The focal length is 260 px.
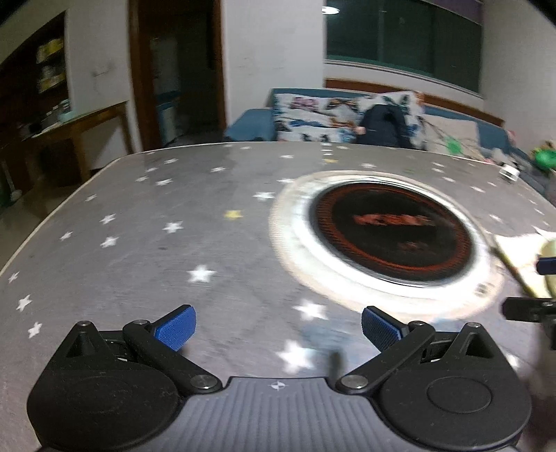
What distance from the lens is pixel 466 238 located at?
0.932 ft

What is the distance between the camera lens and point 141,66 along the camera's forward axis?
1639 mm

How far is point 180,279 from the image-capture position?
230 mm

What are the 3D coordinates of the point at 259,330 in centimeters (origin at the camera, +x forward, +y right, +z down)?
(18.9, -1.6, 6.5)

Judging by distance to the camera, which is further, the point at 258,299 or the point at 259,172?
the point at 259,172

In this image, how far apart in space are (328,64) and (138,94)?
1.738 meters

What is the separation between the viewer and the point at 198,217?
0.318m

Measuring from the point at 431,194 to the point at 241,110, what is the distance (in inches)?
74.56

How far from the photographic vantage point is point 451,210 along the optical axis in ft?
1.121

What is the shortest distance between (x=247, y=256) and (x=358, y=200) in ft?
0.629

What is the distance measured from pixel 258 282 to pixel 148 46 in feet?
8.602

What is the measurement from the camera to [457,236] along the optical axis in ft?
0.944

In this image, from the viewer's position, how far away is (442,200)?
14.34 inches

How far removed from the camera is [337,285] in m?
0.226

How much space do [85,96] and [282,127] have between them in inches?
79.63

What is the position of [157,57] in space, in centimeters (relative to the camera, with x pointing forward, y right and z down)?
(275.0, -181.4, -275.2)

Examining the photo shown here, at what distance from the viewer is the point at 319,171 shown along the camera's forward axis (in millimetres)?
433

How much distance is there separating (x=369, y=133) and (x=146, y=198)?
1402mm

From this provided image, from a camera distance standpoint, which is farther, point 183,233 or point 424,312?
point 183,233

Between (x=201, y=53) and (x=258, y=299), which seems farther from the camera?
(x=201, y=53)

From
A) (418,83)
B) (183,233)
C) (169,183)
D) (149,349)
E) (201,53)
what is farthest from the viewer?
(201,53)

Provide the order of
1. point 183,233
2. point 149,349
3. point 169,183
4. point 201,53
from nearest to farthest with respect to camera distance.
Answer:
point 149,349, point 183,233, point 169,183, point 201,53

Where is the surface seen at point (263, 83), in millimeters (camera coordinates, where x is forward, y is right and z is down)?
(1744, -129, -1263)
